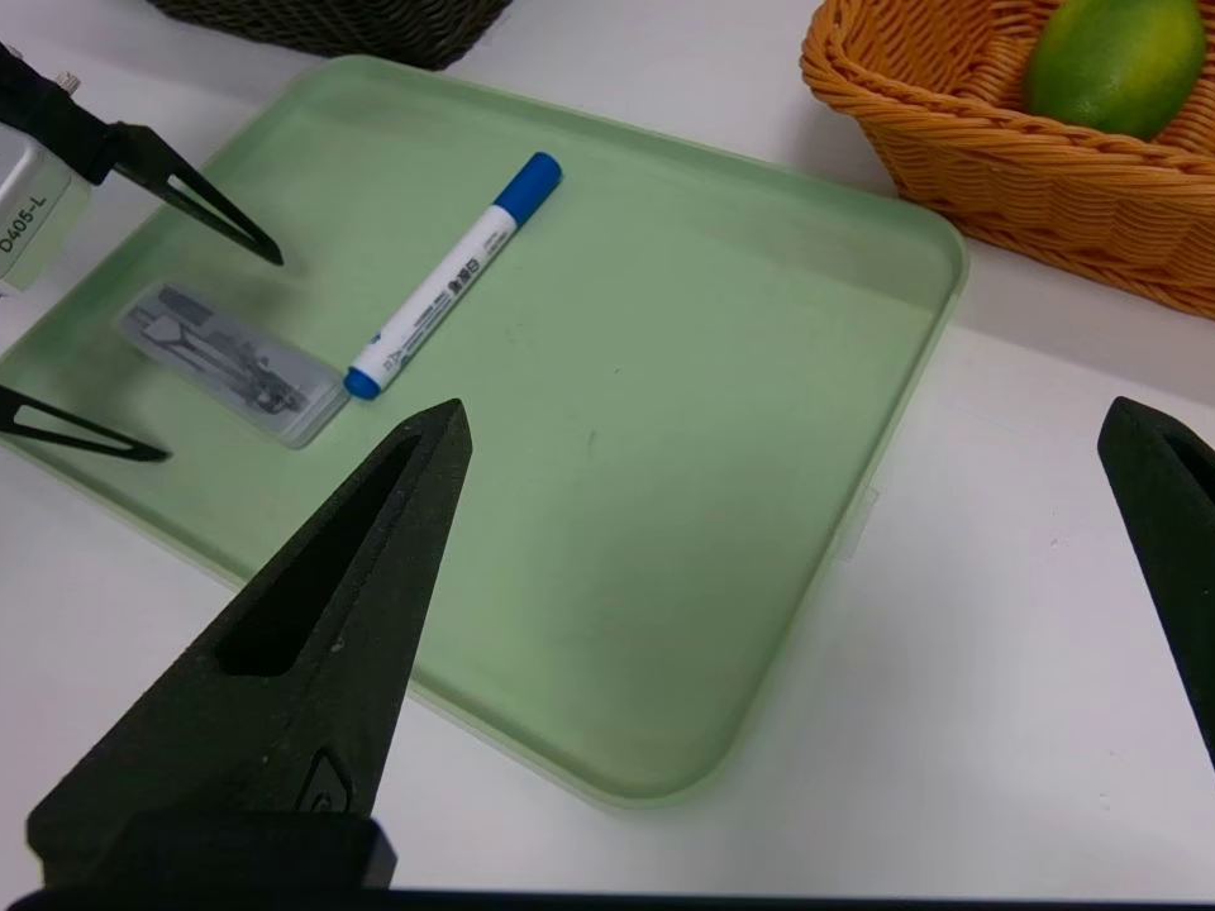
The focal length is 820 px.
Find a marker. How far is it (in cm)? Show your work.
Position in the image: (437, 292)
Opposite edges: (353, 394), (553, 158)
Size in pixels = sqrt((553 - 353)^2 + (394 - 158)^2) = 309 px
Real size ≈ 14.4 cm
Depth = focal length * real size / size in pixels = 820 * 14.4 / 309 = 38.2 cm
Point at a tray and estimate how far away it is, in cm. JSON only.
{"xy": [680, 349], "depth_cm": 34.4}
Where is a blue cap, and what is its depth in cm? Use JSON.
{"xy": [522, 198], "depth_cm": 38.0}
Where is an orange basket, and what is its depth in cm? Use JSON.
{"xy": [1208, 219], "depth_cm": 26.6}
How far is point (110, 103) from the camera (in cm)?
47.9
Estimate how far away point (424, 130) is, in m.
0.431
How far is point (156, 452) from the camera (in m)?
0.343
